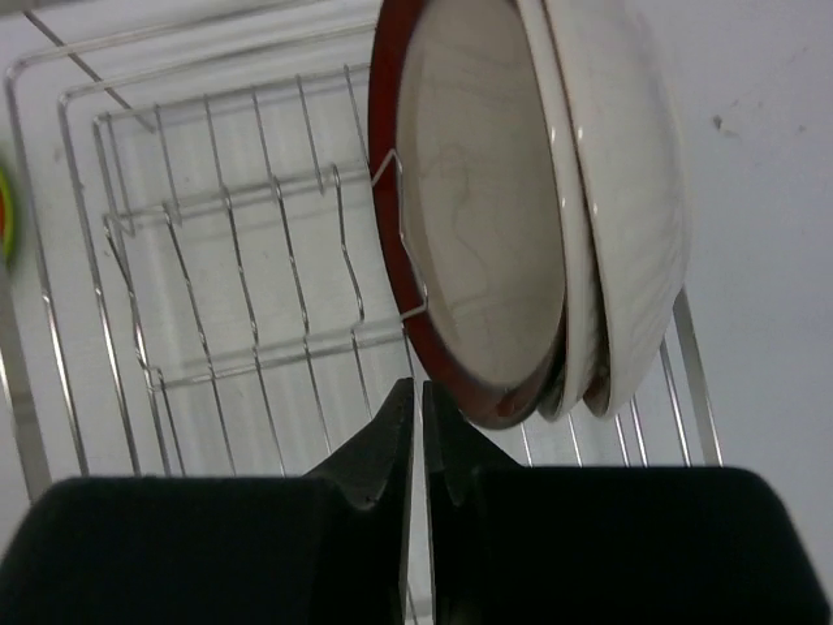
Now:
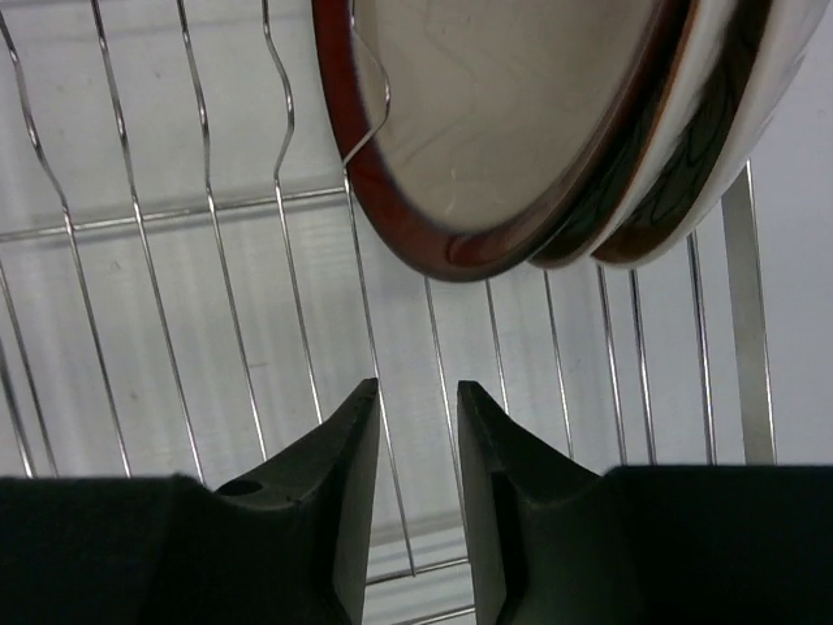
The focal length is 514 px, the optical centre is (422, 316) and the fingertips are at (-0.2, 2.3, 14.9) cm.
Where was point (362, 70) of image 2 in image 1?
[415, 268]
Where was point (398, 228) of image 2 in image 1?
[442, 372]
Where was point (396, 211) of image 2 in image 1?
[440, 360]
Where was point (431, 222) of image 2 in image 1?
[463, 372]
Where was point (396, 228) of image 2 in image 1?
[440, 371]
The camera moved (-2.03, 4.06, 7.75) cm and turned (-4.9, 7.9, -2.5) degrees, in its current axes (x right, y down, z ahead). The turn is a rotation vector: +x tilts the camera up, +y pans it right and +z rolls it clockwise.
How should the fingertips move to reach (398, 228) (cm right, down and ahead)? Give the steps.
Same point in image 1: (442, 372)
Lens distortion: small
Without the rotation = (442, 372) rotated by (4.9, -7.9, 2.5) degrees = (370, 327)
Shift in y = 327 − 228 = 99 px
Pixels from centre = 327 − 316 = 11 px
Depth = (focal length × move down − pixels from centre × move ahead) ÷ shift = (514 × 4.06 − 11 × 7.75) ÷ 99 = (2086.84 − 85.25) ÷ 99 = 2001.59 ÷ 99 = 20.2 cm
Right of the camera = (x − centre x) × depth ÷ focal length = (398 − 422) × 20.2 ÷ 514 = -0.9 cm
Down from the camera = (y − centre y) × depth ÷ focal length = (228 − 316) × 20.2 ÷ 514 = -3.5 cm
Offset = (right, down, depth) − fingertips = (-0.9, -3.5, 20.2) − (-0.2, 2.3, 14.9) = (-0.7, -5.8, 5.3) cm
Is that point where the fingertips would close? no
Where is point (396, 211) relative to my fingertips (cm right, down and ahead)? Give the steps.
Same point in image 1: (440, 360)
Lens distortion: small
Without the rotation = (440, 360) rotated by (4.9, -7.9, 2.5) degrees = (368, 315)
Shift in y = 315 − 211 = 104 px
Pixels from centre = 315 − 316 = -1 px
Depth = (focal length × move down − pixels from centre × move ahead) ÷ shift = (514 × 4.06 − (-1) × 7.75) ÷ 104 = (2086.84 − (-7.75)) ÷ 104 = 2094.59 ÷ 104 = 20.1 cm
Right of the camera = (x − centre x) × depth ÷ focal length = (396 − 422) × 20.1 ÷ 514 = -1.0 cm
Down from the camera = (y − centre y) × depth ÷ focal length = (211 − 316) × 20.1 ÷ 514 = -4.1 cm
Offset = (right, down, depth) − fingertips = (-1.0, -4.1, 20.1) − (-0.2, 2.3, 14.9) = (-0.8, -6.4, 5.2) cm
Is that point where the fingertips would close? no
